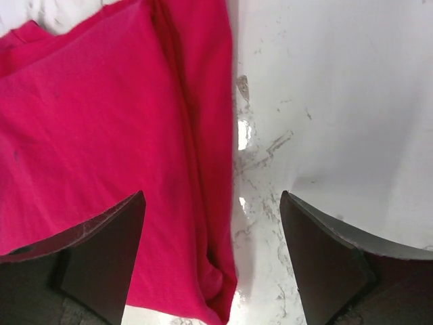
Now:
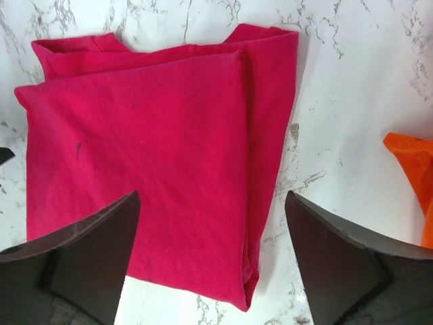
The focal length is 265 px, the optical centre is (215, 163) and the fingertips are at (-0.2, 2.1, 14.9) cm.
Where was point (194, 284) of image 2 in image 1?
[149, 299]
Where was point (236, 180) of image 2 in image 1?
[175, 162]
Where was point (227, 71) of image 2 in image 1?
[135, 24]
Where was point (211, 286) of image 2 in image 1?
[166, 300]
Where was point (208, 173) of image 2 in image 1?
[145, 160]
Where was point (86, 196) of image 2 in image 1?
[33, 209]
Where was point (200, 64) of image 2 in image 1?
[108, 25]
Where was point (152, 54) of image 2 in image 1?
[71, 32]
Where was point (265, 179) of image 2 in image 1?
[216, 155]
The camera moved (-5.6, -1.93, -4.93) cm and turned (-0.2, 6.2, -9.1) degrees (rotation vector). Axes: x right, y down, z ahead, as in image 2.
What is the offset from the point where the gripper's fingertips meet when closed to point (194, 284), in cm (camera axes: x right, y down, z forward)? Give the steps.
Match in image 1: (149, 299)
Lens distortion: small
Corrected for the turn = (149, 299) rotated by (0.2, -6.2, 9.1) degrees = (96, 288)
Shift in x = 96 - 194 = -98 px
Pixels from centre = 96 - 215 = -119 px
Depth = (focal length * move right - pixels from centre * move ahead) / shift = (265 * (-5.6) - (-119) * (-4.93)) / (-98) = (-1484 - 586.67) / (-98) = -2070.67 / (-98) = 21.1 cm
Right of the camera = (x - centre x) * depth / focal length = (194 - 215) * 21.1 / 265 = -1.7 cm
Down from the camera = (y - centre y) * depth / focal length = (284 - 163) * 21.1 / 265 = 9.6 cm
Offset = (right, down, depth) - fingertips = (-1.7, 9.6, 21.1) - (-0.2, 2.1, 14.9) = (-1.5, 7.5, 6.2) cm
Is that point where the fingertips would close? no
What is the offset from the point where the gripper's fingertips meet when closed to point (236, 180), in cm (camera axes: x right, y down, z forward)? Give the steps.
Match in image 1: (175, 162)
Lens distortion: small
Corrected for the turn = (175, 162) rotated by (0.2, -6.2, 9.1) degrees = (146, 152)
Shift in x = 146 - 236 = -90 px
Pixels from centre = 146 - 215 = -69 px
Depth = (focal length * move right - pixels from centre * move ahead) / shift = (265 * (-5.6) - (-69) * (-4.93)) / (-90) = (-1484 - 340.17) / (-90) = -1824.17 / (-90) = 20.3 cm
Right of the camera = (x - centre x) * depth / focal length = (236 - 215) * 20.3 / 265 = 1.6 cm
Down from the camera = (y - centre y) * depth / focal length = (180 - 163) * 20.3 / 265 = 1.3 cm
Offset = (right, down, depth) - fingertips = (1.6, 1.3, 20.3) - (-0.2, 2.1, 14.9) = (1.8, -0.8, 5.4) cm
Is that point where the fingertips would close? no
